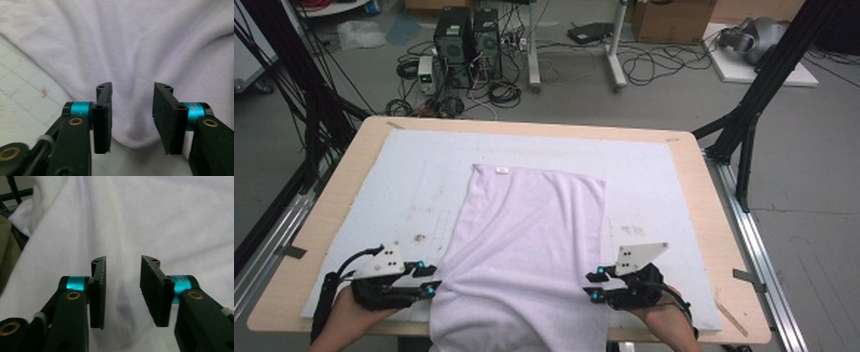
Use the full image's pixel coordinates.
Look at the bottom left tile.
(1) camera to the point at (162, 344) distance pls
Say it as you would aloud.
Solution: eleven centimetres
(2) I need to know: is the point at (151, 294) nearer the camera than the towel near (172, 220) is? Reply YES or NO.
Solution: YES
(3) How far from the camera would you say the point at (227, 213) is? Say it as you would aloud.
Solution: nineteen centimetres
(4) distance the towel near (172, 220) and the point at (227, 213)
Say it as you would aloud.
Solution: six centimetres
